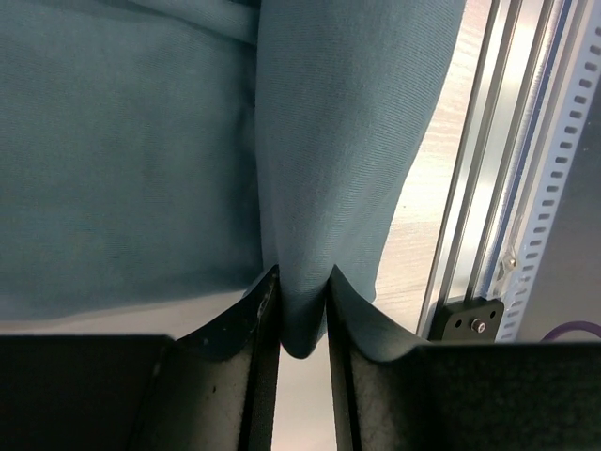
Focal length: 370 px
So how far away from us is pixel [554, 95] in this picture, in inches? 9.7 in.
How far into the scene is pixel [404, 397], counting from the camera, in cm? 4.8 cm.
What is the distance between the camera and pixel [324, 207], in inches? 5.0 in.
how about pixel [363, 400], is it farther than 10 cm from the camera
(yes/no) No.
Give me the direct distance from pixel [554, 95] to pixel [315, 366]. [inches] 9.4 in.
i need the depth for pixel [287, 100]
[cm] 13.0 cm.
